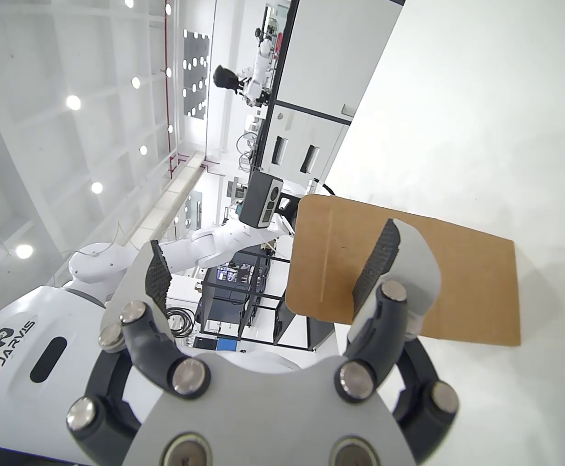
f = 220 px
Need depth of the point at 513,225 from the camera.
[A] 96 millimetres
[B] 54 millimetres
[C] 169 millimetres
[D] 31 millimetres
C
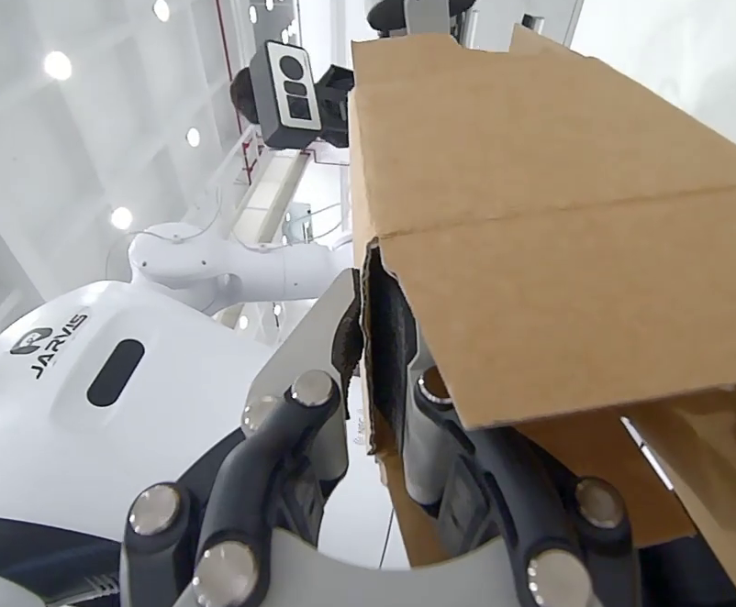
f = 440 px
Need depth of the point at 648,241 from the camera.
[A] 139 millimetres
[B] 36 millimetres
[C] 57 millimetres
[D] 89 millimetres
D
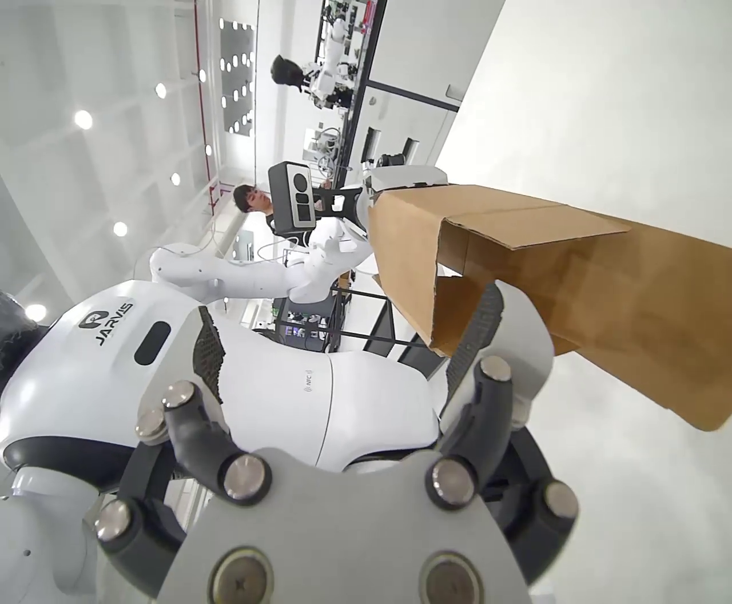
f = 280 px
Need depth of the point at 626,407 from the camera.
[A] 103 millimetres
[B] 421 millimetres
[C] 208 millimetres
C
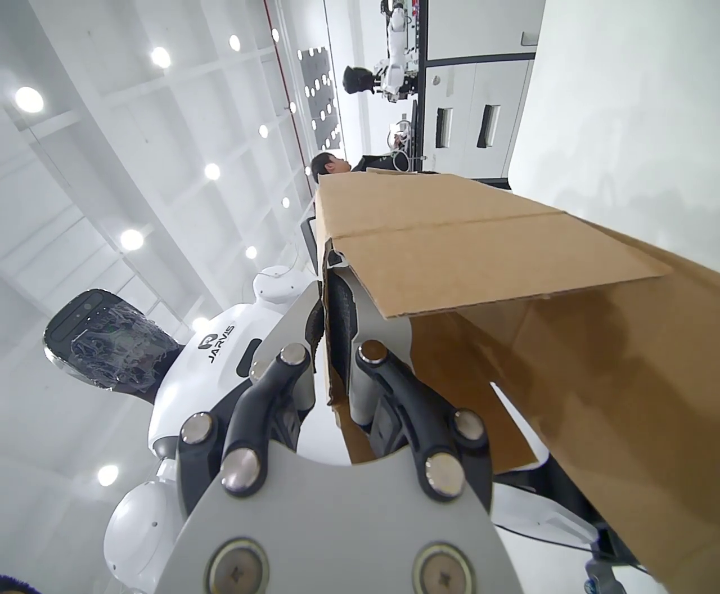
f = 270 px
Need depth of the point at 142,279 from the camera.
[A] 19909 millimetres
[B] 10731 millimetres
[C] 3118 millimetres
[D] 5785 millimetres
C
